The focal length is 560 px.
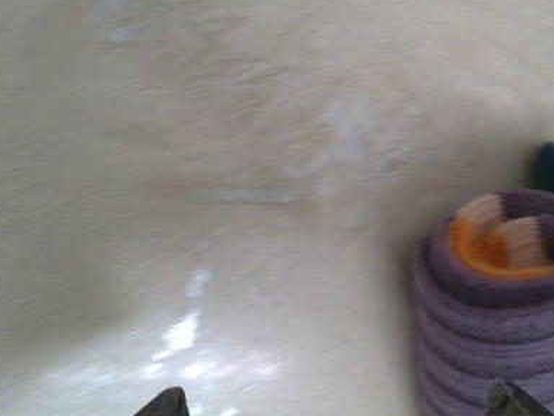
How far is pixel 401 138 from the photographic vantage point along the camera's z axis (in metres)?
0.14

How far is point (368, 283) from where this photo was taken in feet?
0.46

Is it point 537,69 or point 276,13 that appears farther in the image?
point 537,69

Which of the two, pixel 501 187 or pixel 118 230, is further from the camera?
pixel 501 187

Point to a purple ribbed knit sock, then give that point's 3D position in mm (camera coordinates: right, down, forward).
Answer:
(521, 339), at (52, 28, 114)

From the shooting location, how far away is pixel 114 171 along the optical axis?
0.11 m

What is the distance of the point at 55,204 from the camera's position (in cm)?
10.8

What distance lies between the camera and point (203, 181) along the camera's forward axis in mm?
119

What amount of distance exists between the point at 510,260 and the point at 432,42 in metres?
0.06

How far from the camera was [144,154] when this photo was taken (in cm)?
11.3

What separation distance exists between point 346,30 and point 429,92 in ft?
0.09

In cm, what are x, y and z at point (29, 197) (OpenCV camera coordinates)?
(-4.5, -0.2, 10.6)

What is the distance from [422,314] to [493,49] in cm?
7.1

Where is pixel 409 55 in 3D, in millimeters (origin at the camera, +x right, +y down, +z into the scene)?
(32, -36, 132)

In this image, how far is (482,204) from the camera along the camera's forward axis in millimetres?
136

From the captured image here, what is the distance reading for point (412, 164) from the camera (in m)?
0.14

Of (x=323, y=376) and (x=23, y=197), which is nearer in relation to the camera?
(x=23, y=197)

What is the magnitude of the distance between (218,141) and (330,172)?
0.03m
